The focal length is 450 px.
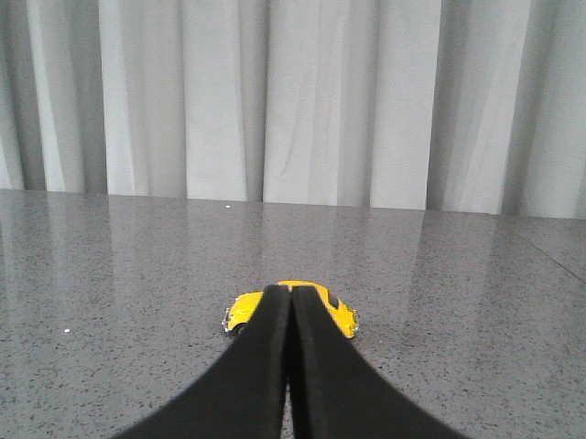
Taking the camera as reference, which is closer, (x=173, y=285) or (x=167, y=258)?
(x=173, y=285)

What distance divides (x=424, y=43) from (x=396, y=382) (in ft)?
1.793

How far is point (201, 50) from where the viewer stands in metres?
0.713

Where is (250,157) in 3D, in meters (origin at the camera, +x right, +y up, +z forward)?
(-0.068, 0.088, 0.776)

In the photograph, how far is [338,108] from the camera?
2.389ft

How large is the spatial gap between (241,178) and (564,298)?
0.496m

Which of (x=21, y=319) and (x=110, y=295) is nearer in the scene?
(x=21, y=319)

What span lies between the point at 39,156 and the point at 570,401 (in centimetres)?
82.9

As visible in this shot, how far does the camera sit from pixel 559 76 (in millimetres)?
712

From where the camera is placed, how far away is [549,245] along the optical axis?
0.634m

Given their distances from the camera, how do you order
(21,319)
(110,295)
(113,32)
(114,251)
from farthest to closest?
(113,32), (114,251), (110,295), (21,319)

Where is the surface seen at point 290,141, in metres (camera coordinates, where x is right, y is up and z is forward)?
(0.001, 0.112, 0.747)

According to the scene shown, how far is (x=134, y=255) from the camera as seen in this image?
0.522 metres

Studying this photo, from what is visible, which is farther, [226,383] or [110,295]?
[110,295]

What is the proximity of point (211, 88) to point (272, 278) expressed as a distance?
378 millimetres

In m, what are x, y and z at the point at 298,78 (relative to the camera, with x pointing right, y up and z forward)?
(0.014, 0.207, 0.716)

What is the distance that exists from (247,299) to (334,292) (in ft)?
0.367

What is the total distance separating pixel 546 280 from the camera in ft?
1.695

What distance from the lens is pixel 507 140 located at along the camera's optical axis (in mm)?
740

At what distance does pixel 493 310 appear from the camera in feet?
1.438

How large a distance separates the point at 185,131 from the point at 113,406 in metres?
0.536

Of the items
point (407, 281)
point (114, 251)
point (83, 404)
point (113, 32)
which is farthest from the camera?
point (113, 32)

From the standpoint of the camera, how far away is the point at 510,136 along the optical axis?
0.758 metres
